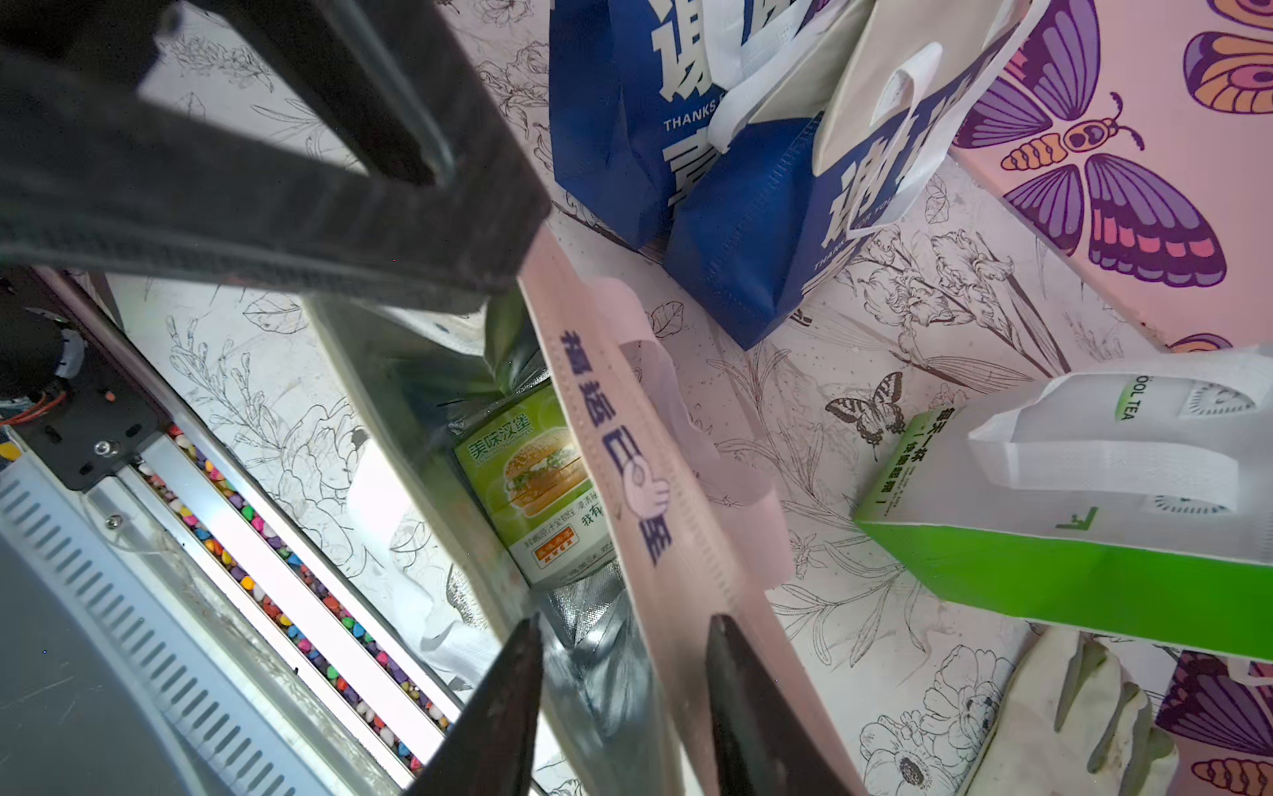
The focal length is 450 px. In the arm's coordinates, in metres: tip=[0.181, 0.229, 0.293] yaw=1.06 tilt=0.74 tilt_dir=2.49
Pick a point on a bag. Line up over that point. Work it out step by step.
Bag: pixel (1102, 526)
Where the gripper would land: (585, 553)
Gap right in the image ≈ 0.251 m
Gap up in the image ≈ 0.023 m
Image right, in the arm's axes = (cos(yaw), sin(yaw)) = (cos(1.06), sin(1.06)) = (0.489, 0.872)
Image up, in the arm's axes = (-sin(yaw), cos(yaw)) = (-0.872, 0.489)
Move = gap right × image right + gap up × image up = 0.251 × (0.489, 0.872) + 0.023 × (-0.872, 0.489) = (0.103, 0.230) m
Target = tip + move = (0.181, 0.229) + (0.103, 0.230) = (0.284, 0.459) m
Length of the move = √(0.103² + 0.230²) = 0.252 m
Lined up before the move (within 0.02 m)? 0.252 ≥ 0.02, so no
